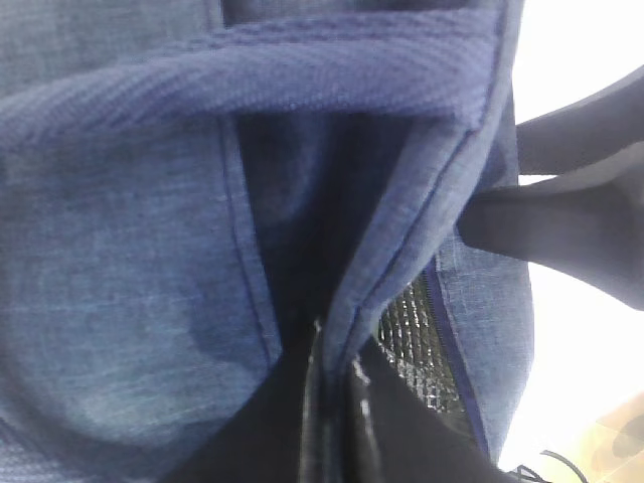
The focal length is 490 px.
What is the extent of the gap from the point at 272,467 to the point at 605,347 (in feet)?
1.272

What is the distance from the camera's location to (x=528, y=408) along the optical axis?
360 millimetres

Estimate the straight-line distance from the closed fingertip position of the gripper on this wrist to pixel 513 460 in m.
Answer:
0.309

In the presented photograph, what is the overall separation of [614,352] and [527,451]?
0.329 feet

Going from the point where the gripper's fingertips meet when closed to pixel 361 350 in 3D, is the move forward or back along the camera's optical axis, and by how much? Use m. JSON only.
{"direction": "back", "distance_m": 0.022}

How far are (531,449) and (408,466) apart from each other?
361 mm

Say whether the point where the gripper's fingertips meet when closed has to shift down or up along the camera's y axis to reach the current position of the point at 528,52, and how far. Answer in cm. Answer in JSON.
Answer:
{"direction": "up", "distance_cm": 14.4}

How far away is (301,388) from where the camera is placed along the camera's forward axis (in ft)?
0.278

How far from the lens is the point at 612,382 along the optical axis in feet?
1.258

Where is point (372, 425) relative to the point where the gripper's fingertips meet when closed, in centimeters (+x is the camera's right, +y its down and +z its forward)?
(0.5, -0.6, -4.5)

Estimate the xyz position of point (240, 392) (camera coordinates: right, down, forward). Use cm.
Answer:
(-2.0, 4.1, 12.3)

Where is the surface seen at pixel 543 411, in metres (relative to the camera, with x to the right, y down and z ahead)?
(0.162, 0.135, 0.365)

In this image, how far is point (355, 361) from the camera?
95mm

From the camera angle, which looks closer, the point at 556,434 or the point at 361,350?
the point at 361,350

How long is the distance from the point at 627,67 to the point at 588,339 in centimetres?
19.5

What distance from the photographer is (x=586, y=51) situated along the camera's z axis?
0.329m

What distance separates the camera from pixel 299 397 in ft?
0.270

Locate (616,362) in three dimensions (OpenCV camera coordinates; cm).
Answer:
(22.5, 10.5, 38.2)

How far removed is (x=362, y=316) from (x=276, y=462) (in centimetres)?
3.7

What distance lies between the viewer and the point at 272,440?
2.75 inches

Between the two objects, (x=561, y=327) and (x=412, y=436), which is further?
(x=561, y=327)

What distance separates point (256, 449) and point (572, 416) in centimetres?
38.1

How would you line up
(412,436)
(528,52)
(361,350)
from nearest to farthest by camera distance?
(412,436), (361,350), (528,52)

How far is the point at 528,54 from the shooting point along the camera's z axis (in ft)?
1.034

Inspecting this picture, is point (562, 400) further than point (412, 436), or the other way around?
point (562, 400)

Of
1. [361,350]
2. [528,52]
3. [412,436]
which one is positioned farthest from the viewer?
[528,52]

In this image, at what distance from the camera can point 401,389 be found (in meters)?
0.085
